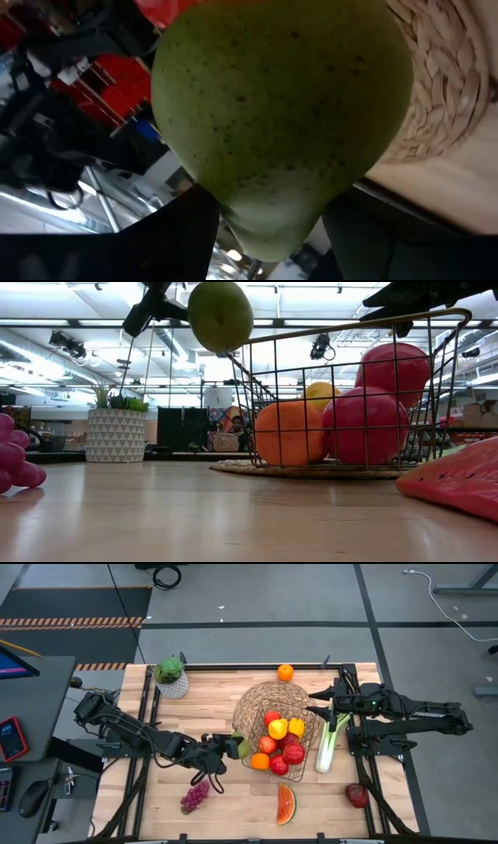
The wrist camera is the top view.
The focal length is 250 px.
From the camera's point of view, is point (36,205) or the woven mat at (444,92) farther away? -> point (36,205)
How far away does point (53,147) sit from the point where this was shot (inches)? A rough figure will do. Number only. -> 12
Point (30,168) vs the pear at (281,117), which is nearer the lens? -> pear at (281,117)
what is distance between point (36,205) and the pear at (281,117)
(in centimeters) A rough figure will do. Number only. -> 502
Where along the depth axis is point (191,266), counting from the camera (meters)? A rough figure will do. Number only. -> 0.07
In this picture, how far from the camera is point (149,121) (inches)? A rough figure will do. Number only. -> 181
